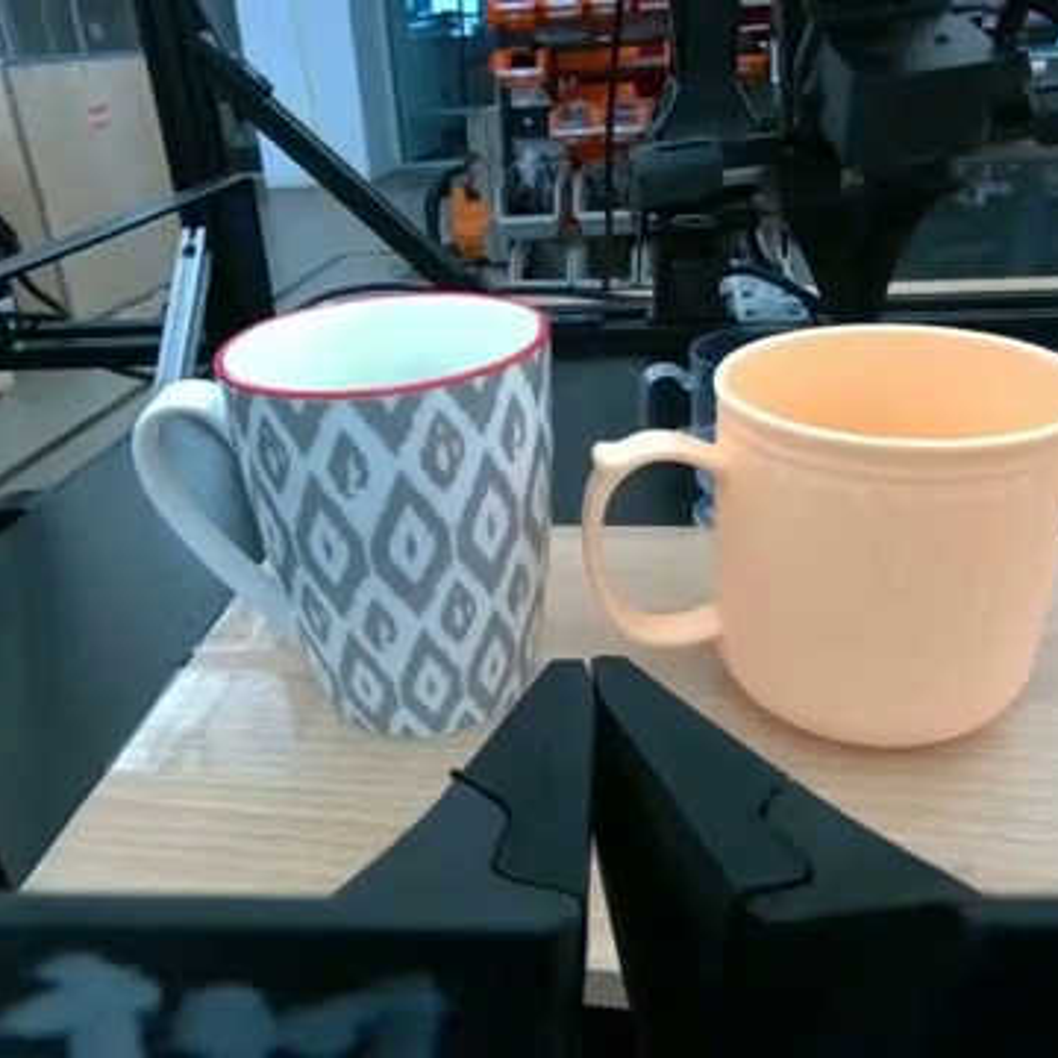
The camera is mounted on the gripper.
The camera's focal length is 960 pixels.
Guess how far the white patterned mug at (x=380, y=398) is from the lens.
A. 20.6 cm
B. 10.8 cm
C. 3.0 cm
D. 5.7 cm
A
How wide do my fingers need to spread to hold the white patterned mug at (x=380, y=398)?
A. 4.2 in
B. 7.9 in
A
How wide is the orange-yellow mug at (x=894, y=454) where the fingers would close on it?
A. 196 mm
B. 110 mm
B
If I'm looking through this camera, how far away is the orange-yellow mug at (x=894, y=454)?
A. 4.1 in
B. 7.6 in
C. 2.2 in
B
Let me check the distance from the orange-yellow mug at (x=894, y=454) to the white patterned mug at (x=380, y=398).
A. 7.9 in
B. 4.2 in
B
